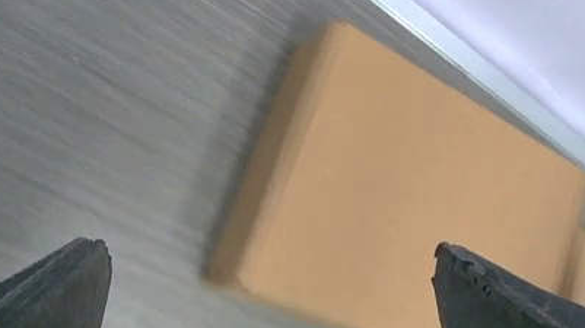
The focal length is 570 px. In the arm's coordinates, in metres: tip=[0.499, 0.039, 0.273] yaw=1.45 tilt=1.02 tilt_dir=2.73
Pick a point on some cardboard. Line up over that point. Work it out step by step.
Cardboard: pixel (378, 165)
Going straight down, the gripper lands at: (115, 241)
Gap right in the picture ≈ 0.160 m
Gap up in the picture ≈ 0.050 m
Picture right, in the arm's axes = (cos(yaw), sin(yaw)) = (cos(1.45), sin(1.45)) = (0.121, 0.993)
Picture up, in the arm's axes = (-sin(yaw), cos(yaw)) = (-0.993, 0.121)
Move = gap right × picture right + gap up × picture up = 0.160 × (0.121, 0.993) + 0.050 × (-0.993, 0.121) = (-0.030, 0.165) m
New position = tip + move = (0.499, 0.039) + (-0.030, 0.165) = (0.469, 0.204) m
Length of the move = √((-0.030)² + 0.165²) = 0.168 m
Lined up before moving (within 0.02 m)? 0.168 ≥ 0.02, so no
